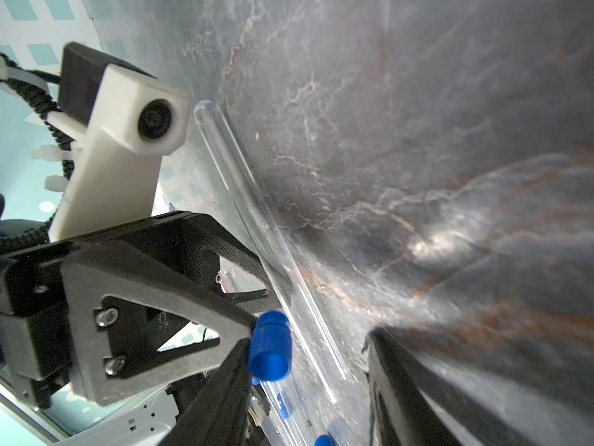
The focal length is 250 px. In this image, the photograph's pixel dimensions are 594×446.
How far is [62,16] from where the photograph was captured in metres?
0.450

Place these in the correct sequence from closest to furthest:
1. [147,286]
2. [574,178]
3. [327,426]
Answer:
[574,178], [147,286], [327,426]

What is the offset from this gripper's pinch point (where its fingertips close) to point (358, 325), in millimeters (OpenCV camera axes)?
(20, -8, 8)

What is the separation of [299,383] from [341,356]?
11.5 cm

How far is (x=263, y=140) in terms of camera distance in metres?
0.108

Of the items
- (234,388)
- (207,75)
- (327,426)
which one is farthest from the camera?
(327,426)

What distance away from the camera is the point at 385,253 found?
0.245ft

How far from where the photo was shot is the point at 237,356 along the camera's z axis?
0.291ft

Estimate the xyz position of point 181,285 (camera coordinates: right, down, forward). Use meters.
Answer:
(-0.049, 0.025, 0.110)

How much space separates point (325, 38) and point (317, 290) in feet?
0.311

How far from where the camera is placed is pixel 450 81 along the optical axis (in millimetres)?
44

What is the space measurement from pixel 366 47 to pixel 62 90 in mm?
149

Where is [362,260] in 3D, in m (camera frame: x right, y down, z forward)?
(0.023, 0.012, 0.085)

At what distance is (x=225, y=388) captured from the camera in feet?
0.253

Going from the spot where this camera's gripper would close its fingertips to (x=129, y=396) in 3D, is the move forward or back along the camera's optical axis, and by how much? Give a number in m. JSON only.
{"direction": "forward", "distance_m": 0.022}

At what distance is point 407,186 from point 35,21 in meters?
0.675

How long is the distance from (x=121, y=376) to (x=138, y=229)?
0.214ft

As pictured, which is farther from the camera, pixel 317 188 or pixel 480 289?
pixel 317 188

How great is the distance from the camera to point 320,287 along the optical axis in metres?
0.118

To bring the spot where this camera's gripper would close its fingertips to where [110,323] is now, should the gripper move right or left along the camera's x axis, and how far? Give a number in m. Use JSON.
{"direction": "left", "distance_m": 0.087}

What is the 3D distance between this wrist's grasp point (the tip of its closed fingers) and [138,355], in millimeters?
86

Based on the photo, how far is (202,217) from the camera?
0.552ft

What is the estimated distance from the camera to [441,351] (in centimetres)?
7.1

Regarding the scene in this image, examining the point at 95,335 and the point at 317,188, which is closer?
the point at 317,188

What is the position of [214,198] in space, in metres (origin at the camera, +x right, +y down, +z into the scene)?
(-0.070, -0.020, 0.217)

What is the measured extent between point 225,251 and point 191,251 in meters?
0.024
